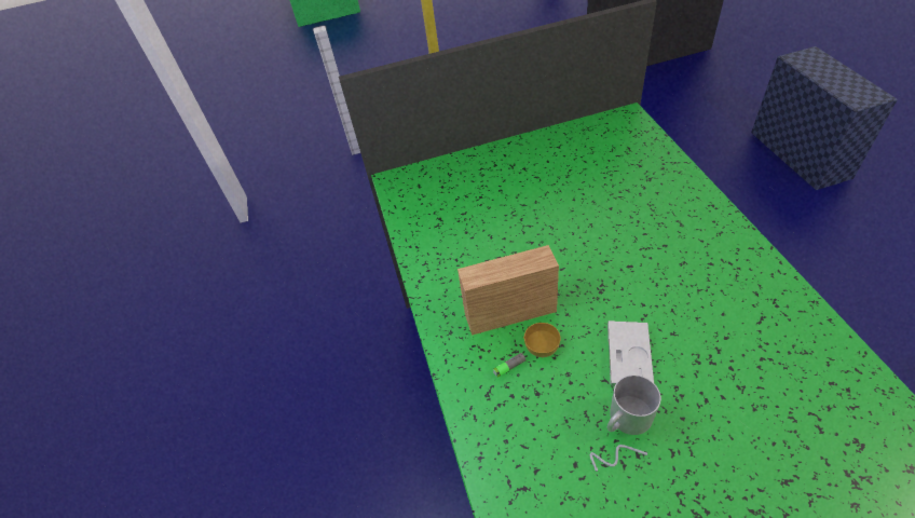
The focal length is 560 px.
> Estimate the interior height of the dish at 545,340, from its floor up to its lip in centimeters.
2.2
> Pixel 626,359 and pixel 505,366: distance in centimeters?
22.7
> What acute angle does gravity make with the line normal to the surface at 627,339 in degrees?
0
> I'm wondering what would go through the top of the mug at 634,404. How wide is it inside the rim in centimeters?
7.3
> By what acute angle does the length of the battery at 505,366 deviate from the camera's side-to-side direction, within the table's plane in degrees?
30
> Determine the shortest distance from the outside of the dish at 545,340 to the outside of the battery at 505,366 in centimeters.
1.5
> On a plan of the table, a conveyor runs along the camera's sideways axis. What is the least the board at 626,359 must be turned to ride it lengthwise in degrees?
82
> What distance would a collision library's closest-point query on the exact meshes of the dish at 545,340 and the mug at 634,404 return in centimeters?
14.0
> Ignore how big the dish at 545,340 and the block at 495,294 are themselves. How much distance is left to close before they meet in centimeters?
2.9
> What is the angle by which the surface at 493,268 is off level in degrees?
0
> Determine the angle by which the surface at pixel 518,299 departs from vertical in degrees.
0
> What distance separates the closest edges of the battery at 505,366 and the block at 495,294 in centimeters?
7.6
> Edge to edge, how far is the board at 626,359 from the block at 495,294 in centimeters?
10.4
